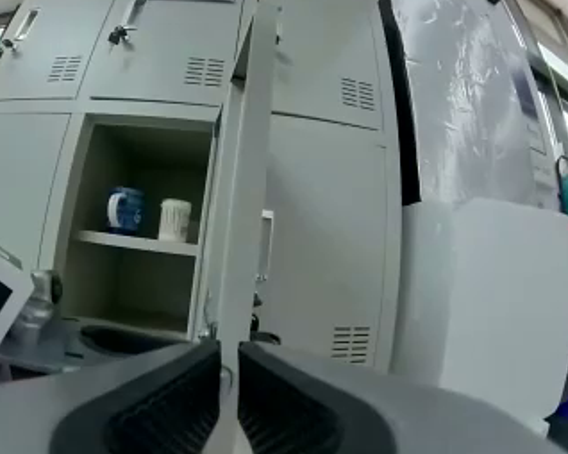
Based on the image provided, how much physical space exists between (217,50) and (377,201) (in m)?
0.399

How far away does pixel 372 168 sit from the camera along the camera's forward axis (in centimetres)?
47.0

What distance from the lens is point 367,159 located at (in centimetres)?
46.9

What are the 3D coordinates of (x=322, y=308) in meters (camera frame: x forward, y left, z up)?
(0.421, -0.062, -0.127)

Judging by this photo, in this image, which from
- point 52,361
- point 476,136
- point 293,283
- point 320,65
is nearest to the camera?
point 52,361

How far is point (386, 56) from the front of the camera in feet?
1.689

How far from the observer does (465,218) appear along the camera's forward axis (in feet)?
1.443

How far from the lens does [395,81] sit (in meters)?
0.570

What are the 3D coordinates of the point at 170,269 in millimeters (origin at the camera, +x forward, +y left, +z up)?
(736, 326, -126)

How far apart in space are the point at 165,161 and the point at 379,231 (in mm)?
559

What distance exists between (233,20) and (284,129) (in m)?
0.265

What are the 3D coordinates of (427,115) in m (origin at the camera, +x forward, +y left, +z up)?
(0.542, -0.318, 0.234)

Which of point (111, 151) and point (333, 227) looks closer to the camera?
point (333, 227)

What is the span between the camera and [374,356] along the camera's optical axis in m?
0.433

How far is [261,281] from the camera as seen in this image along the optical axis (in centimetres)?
40.4

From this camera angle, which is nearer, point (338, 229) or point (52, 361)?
point (52, 361)

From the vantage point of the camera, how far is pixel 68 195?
36.1 centimetres

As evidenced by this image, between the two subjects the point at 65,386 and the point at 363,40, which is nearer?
the point at 65,386

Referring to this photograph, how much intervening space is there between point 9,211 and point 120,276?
0.403m

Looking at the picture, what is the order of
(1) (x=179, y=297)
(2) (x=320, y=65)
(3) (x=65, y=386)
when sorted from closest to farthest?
(3) (x=65, y=386), (2) (x=320, y=65), (1) (x=179, y=297)

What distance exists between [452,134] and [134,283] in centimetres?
90.3

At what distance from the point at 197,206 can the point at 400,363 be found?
644mm

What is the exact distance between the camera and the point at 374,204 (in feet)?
1.514
